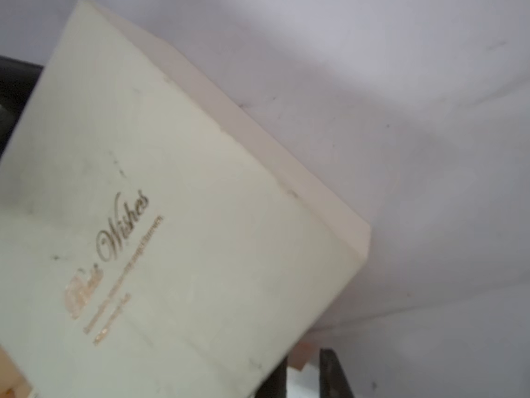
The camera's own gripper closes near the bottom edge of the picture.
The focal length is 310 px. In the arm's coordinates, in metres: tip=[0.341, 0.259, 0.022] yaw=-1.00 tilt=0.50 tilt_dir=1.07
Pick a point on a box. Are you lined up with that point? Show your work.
Box: at (153, 240)
Spot straight below the gripper: (310, 358)
Error right in the image ≈ -0.032 m
Error up in the image ≈ 0.041 m
Image right, in the arm's axes = (cos(yaw), sin(yaw)) = (cos(-1.00), sin(-1.00)) = (0.540, -0.841)
Image up, in the arm's axes = (-sin(yaw), cos(yaw)) = (0.841, 0.540)
Move = error right × image right + error up × image up = -0.032 × (0.540, -0.841) + 0.041 × (0.841, 0.540) = (0.017, 0.049) m
New position = tip + move = (0.341, 0.259) + (0.017, 0.049) = (0.358, 0.308) m
Length of the move = √(0.017² + 0.049²) = 0.052 m
Lined up (within 0.02 m)? 0.052 ≥ 0.02, so no
